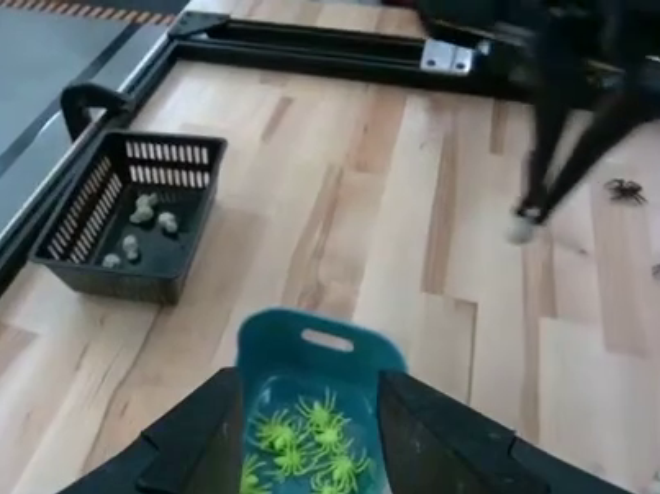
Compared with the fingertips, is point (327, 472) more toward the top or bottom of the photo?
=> Point (327, 472) is nearer the bottom of the photo than the fingertips.
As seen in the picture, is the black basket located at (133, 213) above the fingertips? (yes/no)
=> Yes.
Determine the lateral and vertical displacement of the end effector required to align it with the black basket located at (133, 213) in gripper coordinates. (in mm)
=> Aligning the claw with the black basket located at (133, 213) in gripper coordinates takes 126 millimetres to the left and 33 millimetres down.
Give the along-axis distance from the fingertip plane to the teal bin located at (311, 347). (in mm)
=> Moving straight along its axis, the tool tip reaches the level of the teal bin located at (311, 347) after 213 millimetres.
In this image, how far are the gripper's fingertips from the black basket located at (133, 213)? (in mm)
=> Straight-line range from the fingertips to the black basket located at (133, 213): 389 millimetres.
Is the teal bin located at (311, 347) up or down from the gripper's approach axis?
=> In the gripper's own frame, pointing straight at the teal bin located at (311, 347) requires the gripper to move down.
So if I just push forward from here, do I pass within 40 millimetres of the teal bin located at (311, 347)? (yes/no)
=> no
